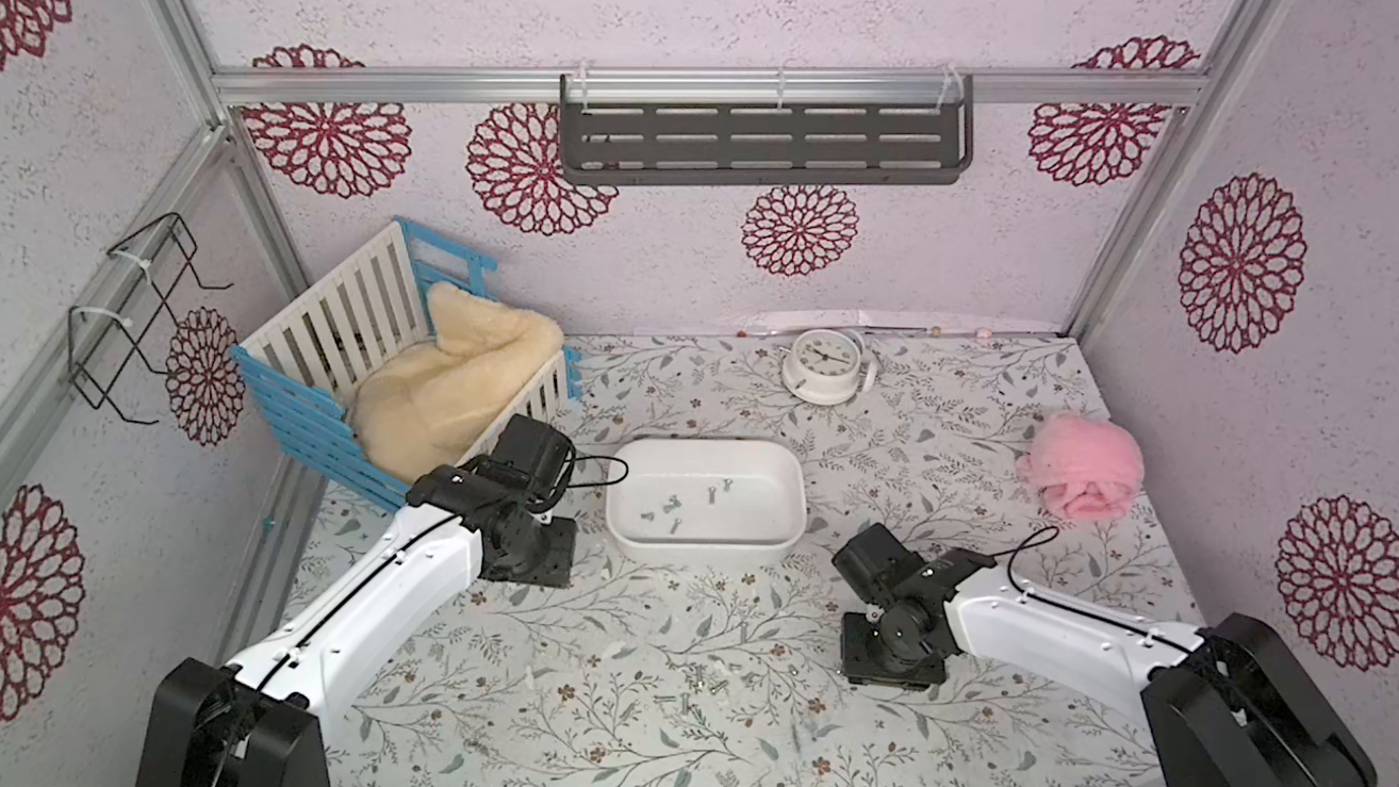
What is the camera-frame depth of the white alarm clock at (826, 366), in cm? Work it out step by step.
Real span: about 13.7 cm
Opposite edges: (779, 366), (874, 366)
Span in pixels = 874 - 779 = 95 px
Focal length: about 790 px
Depth = focal length * real span / span in pixels = 790 * 13.7 / 95 = 113.9 cm
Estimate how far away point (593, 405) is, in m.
1.16
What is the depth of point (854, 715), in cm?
87.4
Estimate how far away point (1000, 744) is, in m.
0.85
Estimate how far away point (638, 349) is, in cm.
123.6
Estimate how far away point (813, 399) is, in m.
1.16
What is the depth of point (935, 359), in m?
1.22
